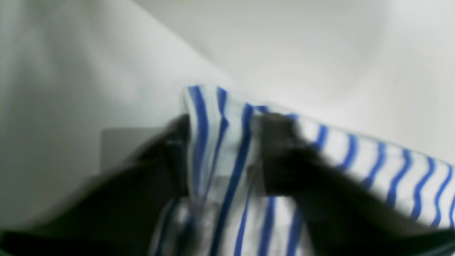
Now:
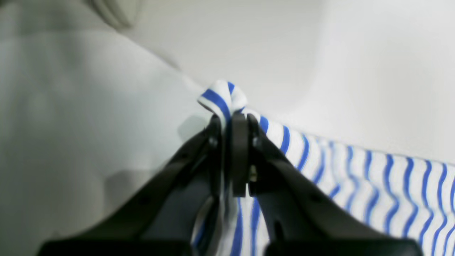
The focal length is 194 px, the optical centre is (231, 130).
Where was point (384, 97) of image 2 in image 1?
out of view
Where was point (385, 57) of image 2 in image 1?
out of view
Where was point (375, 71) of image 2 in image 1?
out of view
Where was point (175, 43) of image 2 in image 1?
out of view
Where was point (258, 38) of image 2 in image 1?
out of view
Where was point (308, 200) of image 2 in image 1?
on the gripper
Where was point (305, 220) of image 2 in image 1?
on the gripper
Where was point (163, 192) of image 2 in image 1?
on the gripper
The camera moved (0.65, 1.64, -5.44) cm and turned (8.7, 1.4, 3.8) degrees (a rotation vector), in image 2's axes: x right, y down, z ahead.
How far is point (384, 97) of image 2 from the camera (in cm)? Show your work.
Same point in image 1: out of view, so can't triangulate
Estimated depth ≈ 18.4 cm
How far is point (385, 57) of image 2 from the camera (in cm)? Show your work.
Same point in image 1: out of view, so can't triangulate
Estimated depth ≈ 18.4 cm
